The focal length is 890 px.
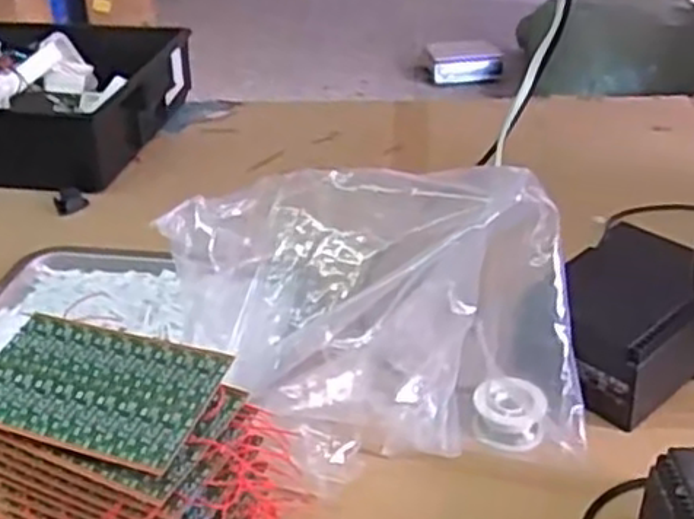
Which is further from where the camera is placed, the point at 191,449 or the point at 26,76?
the point at 26,76

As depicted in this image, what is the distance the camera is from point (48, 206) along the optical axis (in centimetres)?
100.9

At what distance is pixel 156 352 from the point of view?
0.57 m

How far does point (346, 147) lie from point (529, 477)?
0.60 meters

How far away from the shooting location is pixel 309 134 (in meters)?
1.18

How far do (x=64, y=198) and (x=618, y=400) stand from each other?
0.66m

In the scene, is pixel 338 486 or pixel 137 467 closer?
pixel 137 467

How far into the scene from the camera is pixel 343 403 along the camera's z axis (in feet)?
2.15

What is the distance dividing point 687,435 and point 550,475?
0.11 metres

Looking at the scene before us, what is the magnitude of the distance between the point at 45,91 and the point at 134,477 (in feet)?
2.59

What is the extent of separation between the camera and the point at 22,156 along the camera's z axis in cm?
104.5

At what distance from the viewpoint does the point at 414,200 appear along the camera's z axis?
650 millimetres

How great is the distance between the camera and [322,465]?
0.63 metres

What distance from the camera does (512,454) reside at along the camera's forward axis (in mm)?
655

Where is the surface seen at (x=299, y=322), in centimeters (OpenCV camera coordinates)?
(-3.5, 4.7, 65.2)

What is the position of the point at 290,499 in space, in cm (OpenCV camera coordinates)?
(-4.0, 16.9, 62.1)

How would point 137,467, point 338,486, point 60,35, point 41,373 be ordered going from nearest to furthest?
point 137,467 < point 41,373 < point 338,486 < point 60,35

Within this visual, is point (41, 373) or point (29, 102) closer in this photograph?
point (41, 373)

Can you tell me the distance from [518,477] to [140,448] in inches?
10.93

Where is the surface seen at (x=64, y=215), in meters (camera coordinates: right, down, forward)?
(-0.319, -0.050, 0.997)

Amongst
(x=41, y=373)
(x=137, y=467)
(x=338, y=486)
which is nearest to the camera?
(x=137, y=467)

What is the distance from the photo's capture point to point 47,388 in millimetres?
558

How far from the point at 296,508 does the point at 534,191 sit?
27.6 cm
